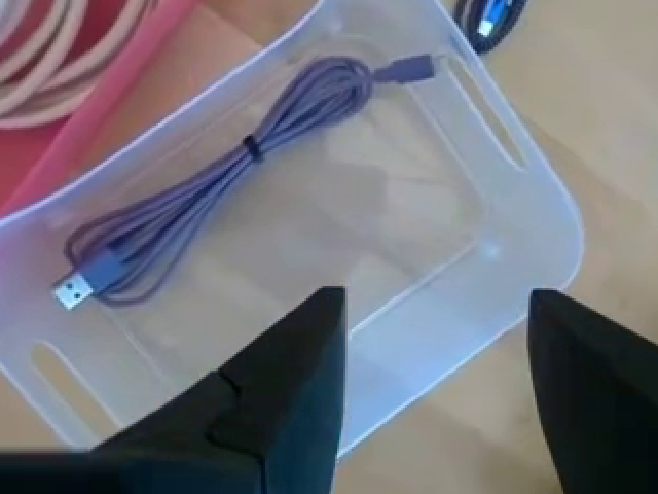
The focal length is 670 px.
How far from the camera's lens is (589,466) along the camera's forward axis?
3.30 inches

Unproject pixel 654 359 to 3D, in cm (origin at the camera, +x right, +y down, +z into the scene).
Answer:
(3.9, 1.3, 7.7)

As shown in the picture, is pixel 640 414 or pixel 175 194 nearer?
pixel 640 414

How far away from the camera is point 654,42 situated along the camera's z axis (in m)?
0.312

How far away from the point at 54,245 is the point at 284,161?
0.109 m

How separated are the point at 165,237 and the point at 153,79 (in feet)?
0.234

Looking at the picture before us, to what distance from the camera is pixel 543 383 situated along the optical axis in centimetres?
9.9

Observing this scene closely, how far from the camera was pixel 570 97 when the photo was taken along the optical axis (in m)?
0.314

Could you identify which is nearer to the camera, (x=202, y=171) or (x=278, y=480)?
(x=278, y=480)

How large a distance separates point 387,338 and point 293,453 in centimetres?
25.9

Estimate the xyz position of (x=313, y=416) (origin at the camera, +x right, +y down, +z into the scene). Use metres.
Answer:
(-0.002, 0.020, 0.079)

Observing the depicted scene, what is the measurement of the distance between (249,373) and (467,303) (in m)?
0.262

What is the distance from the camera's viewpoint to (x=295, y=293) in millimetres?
320

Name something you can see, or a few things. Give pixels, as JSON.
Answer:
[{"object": "clear tub", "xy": [282, 227]}, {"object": "purple USB cable", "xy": [231, 173]}]

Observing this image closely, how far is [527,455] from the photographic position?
0.341 m

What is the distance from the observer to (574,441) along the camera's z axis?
88 mm

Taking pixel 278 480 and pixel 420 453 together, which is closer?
pixel 278 480

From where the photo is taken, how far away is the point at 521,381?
0.334 m
